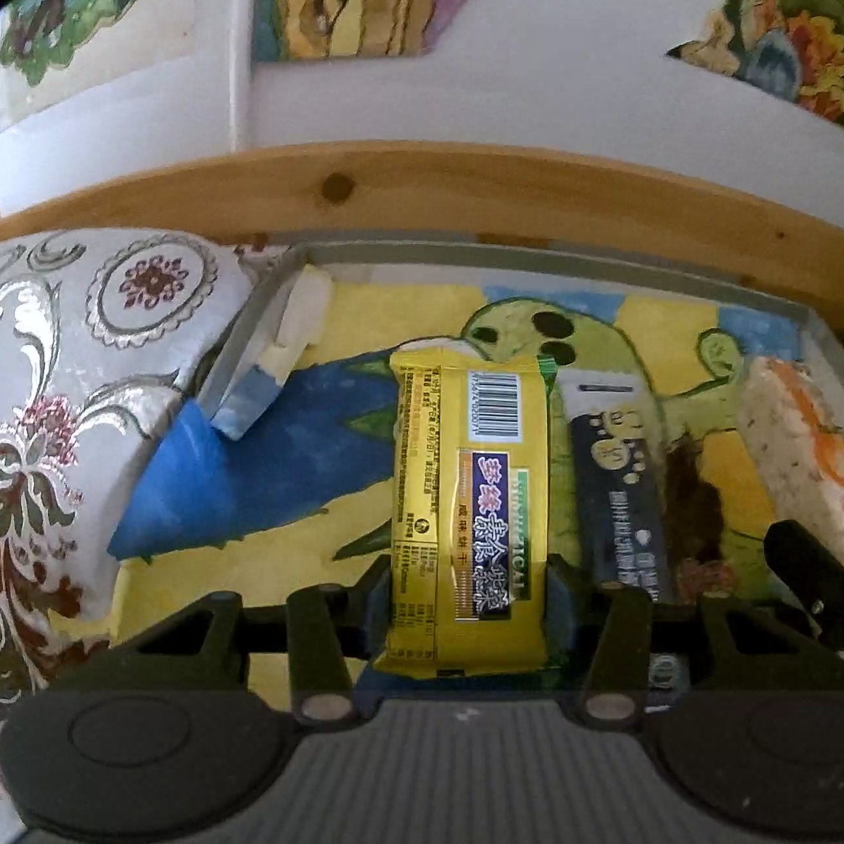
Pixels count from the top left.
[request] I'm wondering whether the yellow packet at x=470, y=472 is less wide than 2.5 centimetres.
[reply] no
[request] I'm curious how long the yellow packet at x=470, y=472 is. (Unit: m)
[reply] 0.097 metres
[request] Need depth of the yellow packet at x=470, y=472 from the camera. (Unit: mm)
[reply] 143 millimetres
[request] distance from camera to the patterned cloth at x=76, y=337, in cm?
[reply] 16.5 centimetres
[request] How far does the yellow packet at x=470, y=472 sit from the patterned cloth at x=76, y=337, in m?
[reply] 0.194 metres
